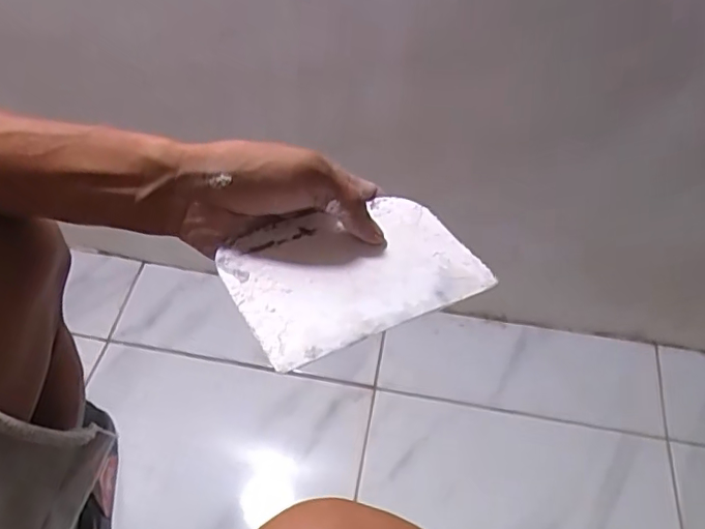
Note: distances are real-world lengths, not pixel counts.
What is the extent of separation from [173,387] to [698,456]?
71.2 cm

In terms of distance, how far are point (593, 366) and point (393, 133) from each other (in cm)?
44.2

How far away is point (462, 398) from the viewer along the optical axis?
79.5cm

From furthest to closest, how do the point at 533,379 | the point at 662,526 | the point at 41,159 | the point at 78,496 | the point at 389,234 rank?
the point at 533,379, the point at 662,526, the point at 78,496, the point at 389,234, the point at 41,159

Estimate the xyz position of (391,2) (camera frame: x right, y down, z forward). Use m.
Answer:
(0.030, -0.203, 0.452)

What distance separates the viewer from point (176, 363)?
0.816 m

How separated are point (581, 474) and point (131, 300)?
2.206ft

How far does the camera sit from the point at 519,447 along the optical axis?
0.761 meters

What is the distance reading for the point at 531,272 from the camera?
2.822ft

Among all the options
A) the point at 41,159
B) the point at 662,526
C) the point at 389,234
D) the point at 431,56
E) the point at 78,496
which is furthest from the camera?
the point at 662,526

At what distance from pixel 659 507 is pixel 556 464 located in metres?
0.129

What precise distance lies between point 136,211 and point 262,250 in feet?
0.235

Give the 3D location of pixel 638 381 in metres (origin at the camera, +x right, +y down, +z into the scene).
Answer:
(0.399, 0.163, 0.804)

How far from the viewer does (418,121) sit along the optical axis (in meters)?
0.659

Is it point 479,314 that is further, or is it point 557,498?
point 479,314

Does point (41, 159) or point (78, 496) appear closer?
point (41, 159)

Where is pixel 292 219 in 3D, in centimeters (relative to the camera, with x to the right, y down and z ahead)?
(-3.6, -2.6, 34.3)

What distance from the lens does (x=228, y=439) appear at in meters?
0.753

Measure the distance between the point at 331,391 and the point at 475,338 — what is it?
0.740ft

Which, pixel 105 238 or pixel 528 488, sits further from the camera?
pixel 105 238

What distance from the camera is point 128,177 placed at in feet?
1.003

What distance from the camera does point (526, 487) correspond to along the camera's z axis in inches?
28.75

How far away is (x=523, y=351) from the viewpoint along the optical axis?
839 millimetres
